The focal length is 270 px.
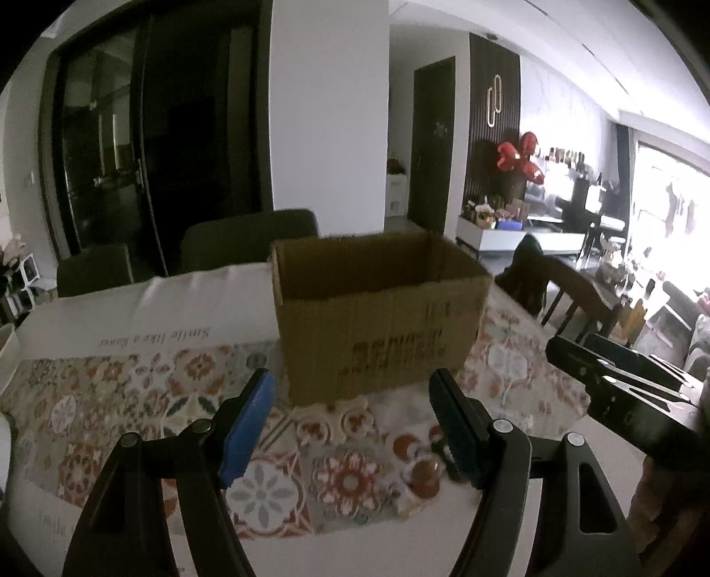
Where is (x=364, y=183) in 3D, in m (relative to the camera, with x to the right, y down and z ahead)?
(0.065, -0.620, 1.332)

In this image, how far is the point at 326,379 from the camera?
11.28 inches

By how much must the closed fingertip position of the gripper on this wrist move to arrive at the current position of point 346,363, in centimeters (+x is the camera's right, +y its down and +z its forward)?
(-0.5, 2.9, 14.8)

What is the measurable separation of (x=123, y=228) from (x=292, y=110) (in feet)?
3.893

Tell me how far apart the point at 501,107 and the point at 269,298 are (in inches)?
108.95

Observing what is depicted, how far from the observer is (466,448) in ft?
0.245

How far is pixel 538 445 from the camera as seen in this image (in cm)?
6.7

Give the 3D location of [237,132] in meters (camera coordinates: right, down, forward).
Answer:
(-0.596, -0.882, 1.132)

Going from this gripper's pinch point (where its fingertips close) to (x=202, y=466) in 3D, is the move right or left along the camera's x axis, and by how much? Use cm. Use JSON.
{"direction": "left", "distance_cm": 4.2}

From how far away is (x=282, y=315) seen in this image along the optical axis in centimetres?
22.6

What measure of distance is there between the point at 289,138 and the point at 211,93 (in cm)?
55.9

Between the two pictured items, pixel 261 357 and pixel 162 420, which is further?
pixel 261 357

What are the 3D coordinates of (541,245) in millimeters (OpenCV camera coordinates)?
(2026, -599, 2356)

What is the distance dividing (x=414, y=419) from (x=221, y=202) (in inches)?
58.07

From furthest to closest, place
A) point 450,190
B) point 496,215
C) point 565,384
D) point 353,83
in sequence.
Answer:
point 450,190 → point 496,215 → point 353,83 → point 565,384

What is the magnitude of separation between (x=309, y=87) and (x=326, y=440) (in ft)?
4.516

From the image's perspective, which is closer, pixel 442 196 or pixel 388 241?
pixel 388 241

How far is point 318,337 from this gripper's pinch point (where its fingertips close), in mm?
121

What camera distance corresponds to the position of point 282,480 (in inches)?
8.85

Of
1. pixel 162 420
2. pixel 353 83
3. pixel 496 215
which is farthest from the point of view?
pixel 496 215

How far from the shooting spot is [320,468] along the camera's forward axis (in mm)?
241

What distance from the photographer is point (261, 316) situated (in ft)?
1.503

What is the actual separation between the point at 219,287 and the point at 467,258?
19.22 inches

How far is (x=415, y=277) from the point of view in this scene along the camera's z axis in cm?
41.5

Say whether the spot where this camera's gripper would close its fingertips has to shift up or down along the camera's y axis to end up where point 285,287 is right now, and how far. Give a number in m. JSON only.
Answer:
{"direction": "up", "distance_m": 0.054}

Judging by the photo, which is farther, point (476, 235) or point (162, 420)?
point (476, 235)

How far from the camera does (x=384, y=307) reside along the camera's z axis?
0.248 m
